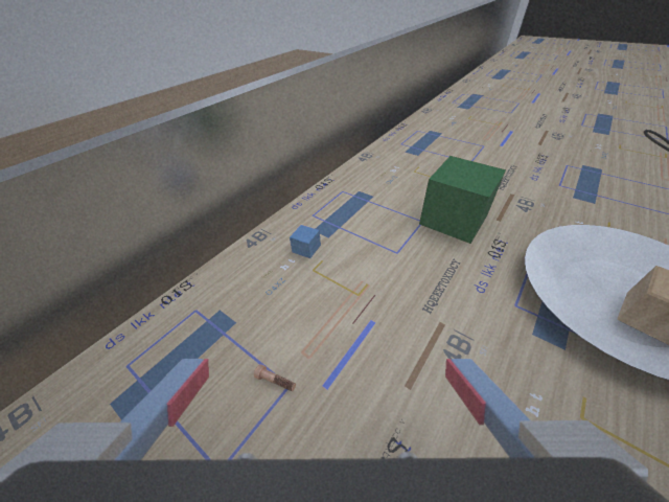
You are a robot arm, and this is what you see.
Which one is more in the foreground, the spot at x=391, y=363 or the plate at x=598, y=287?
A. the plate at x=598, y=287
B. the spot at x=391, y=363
B
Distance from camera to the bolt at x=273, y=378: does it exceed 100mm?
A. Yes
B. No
A
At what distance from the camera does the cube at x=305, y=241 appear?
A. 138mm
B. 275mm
B
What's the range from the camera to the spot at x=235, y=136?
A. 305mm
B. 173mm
A
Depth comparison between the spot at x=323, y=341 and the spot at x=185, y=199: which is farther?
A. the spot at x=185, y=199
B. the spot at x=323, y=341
A
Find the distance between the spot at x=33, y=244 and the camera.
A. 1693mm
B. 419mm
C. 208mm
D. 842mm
C
